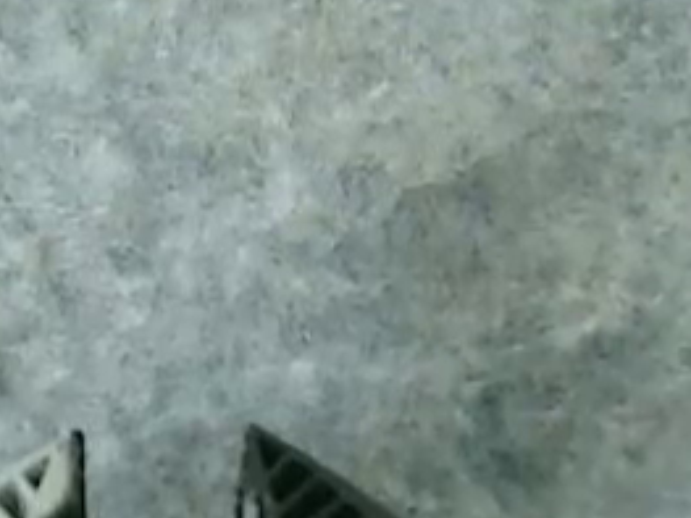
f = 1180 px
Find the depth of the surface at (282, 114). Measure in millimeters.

171 mm

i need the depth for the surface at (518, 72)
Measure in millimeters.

179 mm

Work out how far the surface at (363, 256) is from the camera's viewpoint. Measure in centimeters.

16.5 cm

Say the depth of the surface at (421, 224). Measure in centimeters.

16.8 cm

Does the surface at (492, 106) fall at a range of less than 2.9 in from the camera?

no

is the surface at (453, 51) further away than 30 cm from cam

no

